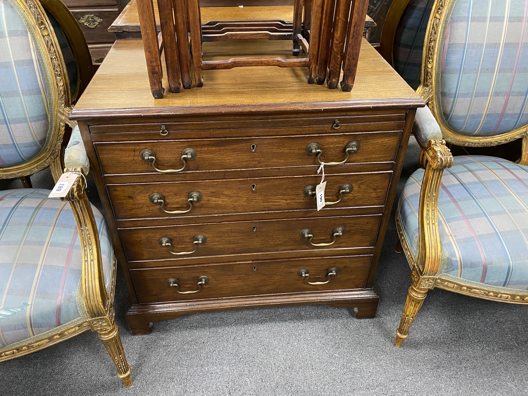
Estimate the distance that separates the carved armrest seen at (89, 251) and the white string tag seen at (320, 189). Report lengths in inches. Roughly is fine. about 21 in
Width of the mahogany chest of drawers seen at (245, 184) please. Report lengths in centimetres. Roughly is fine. about 68 cm
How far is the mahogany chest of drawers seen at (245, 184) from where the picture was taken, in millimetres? about 1189 mm
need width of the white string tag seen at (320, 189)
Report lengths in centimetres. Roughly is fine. about 2 cm
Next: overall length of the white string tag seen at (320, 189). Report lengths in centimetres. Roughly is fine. about 11 cm
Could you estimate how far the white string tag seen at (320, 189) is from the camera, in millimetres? about 1198 mm
